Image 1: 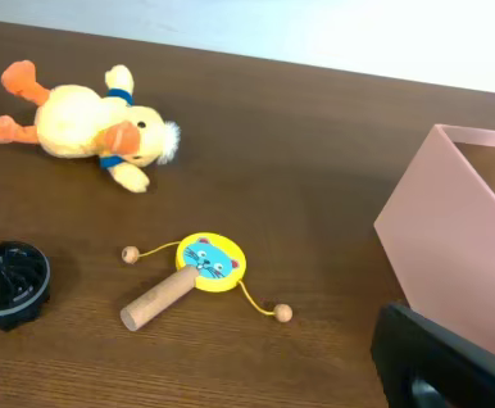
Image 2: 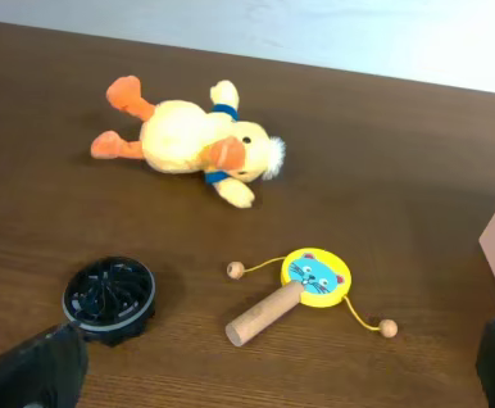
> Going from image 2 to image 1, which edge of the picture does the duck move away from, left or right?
right
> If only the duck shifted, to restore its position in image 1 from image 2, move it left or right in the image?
left
